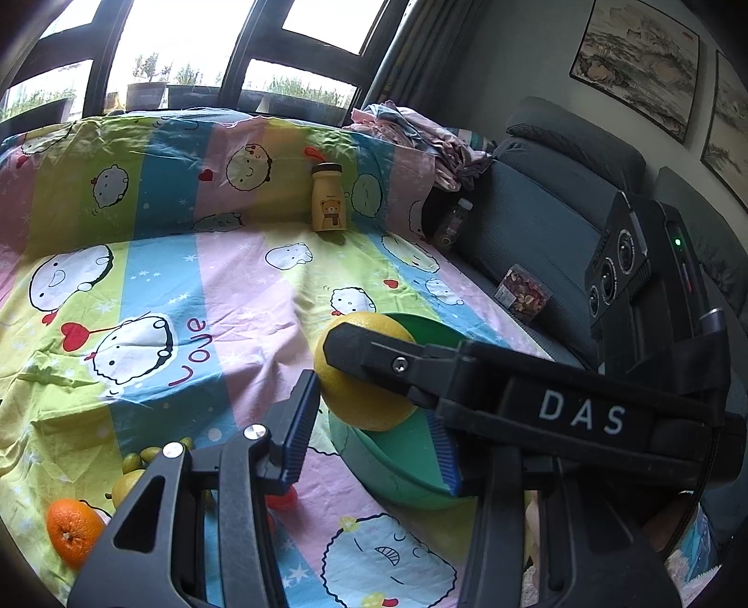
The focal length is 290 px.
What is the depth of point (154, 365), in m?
0.21
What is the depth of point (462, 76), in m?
1.02
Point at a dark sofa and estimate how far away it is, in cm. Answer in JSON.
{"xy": [538, 225], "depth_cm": 68.9}
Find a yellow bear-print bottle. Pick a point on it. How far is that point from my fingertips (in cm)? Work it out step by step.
Where the fingertips would meet: at (374, 380), depth: about 13.1 cm
Yellow bear-print bottle: at (328, 199), depth: about 51.8 cm
Forward = object depth - fingertip depth = 51.8 - 13.1 = 38.7 cm
Right of the fingertips: about -8.8 cm
Down from the fingertips: about -23.9 cm
Distance = sqrt(forward^2 + right^2 + down^2) = sqrt(38.7^2 + (-8.8)^2 + (-23.9)^2) = 46.3 cm
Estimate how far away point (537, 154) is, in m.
0.78
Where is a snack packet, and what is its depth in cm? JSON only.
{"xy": [524, 293], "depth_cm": 61.7}
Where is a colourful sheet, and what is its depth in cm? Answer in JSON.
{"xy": [187, 281], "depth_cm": 31.7}
